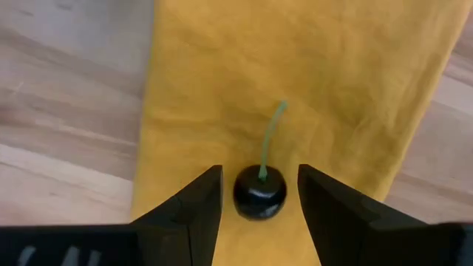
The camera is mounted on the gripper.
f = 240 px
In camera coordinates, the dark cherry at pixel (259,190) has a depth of 11 centimeters.
